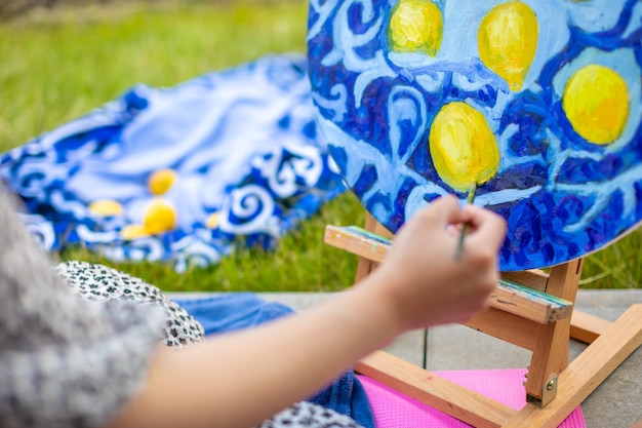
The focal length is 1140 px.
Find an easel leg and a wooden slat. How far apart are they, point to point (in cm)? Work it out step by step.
Easel leg: at (553, 338), depth: about 85.0 cm
Wooden slat: at (497, 298), depth: about 83.2 cm
Difference across the image: about 5.4 cm
Depth difference = 85.0 - 83.2 = 1.8 cm
Total distance = sqrt(difference across the image^2 + depth difference^2) = sqrt(5.4^2 + 1.8^2) = 5.7 cm
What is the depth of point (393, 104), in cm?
89.4
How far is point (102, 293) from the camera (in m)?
0.87
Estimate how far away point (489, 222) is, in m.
0.67
